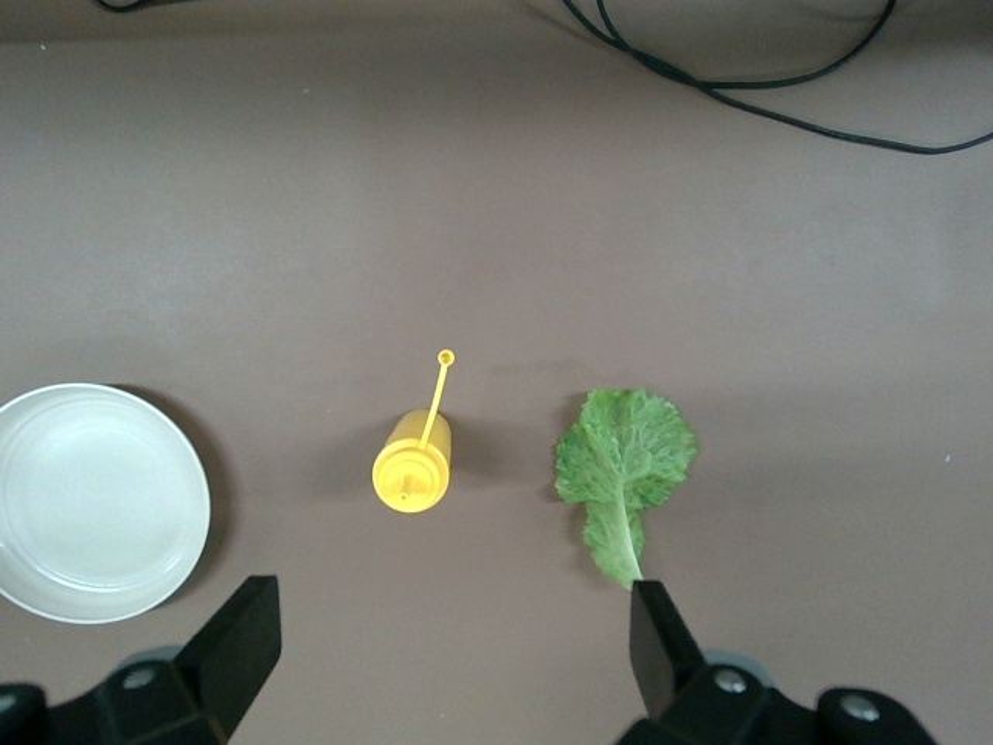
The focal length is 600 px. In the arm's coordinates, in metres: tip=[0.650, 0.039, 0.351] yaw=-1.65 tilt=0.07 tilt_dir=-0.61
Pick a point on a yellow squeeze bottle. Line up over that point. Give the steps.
Yellow squeeze bottle: pixel (411, 464)
Spot straight below the gripper: (469, 423)
Offset right in the image ≈ -0.034 m
Offset up in the image ≈ -0.005 m
Image right, in the arm's axes = (cos(yaw), sin(yaw)) = (cos(-1.65), sin(-1.65)) = (-0.079, -0.997)
Image up, in the arm's axes = (-sin(yaw), cos(yaw)) = (0.997, -0.079)
Move = offset right × image right + offset up × image up = -0.034 × (-0.079, -0.997) + (-0.005) × (0.997, -0.079) = (-0.002, 0.034) m
Target = tip + move = (0.650, 0.039) + (-0.002, 0.034) = (0.648, 0.073) m
Length of the move = √((-0.002)² + 0.034²) = 0.034 m
Lined up before the move (within 0.02 m)? 0.034 ≥ 0.02, so no
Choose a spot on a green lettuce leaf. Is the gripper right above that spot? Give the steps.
Green lettuce leaf: pixel (629, 450)
Spot straight below the gripper: (469, 423)
Offset right in the image ≈ 0.134 m
Offset up in the image ≈ -0.023 m
Image right, in the arm's axes = (cos(yaw), sin(yaw)) = (cos(-1.65), sin(-1.65)) = (-0.079, -0.997)
Image up, in the arm's axes = (-sin(yaw), cos(yaw)) = (0.997, -0.079)
Move = offset right × image right + offset up × image up = 0.134 × (-0.079, -0.997) + (-0.023) × (0.997, -0.079) = (-0.034, -0.132) m
Target = tip + move = (0.650, 0.039) + (-0.034, -0.132) = (0.616, -0.093) m
Length of the move = √((-0.034)² + (-0.132)²) = 0.136 m
Lined up (within 0.02 m)? 0.136 ≥ 0.02, so no
